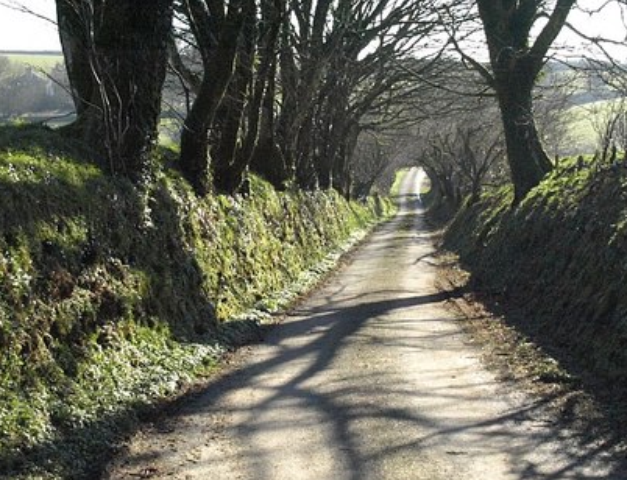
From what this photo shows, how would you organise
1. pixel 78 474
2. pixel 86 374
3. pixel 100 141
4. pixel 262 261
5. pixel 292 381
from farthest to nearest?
pixel 262 261, pixel 100 141, pixel 292 381, pixel 86 374, pixel 78 474

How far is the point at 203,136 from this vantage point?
15362 mm

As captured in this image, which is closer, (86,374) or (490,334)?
(86,374)

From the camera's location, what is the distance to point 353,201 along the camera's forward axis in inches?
2358

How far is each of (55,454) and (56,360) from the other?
59.0 inches

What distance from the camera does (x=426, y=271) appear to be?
79.5ft

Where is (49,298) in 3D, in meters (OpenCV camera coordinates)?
(-2.59, 0.57, 8.39)

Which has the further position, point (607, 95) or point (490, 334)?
point (607, 95)

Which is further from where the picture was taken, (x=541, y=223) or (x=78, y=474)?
(x=541, y=223)

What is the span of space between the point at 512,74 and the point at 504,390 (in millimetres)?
12789

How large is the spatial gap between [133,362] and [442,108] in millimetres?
27546

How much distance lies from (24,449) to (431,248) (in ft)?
98.3

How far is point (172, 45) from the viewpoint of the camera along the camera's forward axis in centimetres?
1604

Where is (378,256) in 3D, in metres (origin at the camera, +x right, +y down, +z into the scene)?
(2.34, 0.60, 31.21)

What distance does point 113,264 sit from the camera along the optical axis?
1033cm

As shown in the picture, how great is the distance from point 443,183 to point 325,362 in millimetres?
49152

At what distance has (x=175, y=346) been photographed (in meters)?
10.8

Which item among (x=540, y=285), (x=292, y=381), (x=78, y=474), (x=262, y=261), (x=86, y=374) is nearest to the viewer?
(x=78, y=474)

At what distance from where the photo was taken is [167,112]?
1546 centimetres

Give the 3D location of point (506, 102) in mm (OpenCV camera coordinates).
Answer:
(4618, -3302, 20854)

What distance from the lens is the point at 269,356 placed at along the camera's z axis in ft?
38.0

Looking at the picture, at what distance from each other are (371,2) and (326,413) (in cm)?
2260

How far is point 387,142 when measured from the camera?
70.2 m
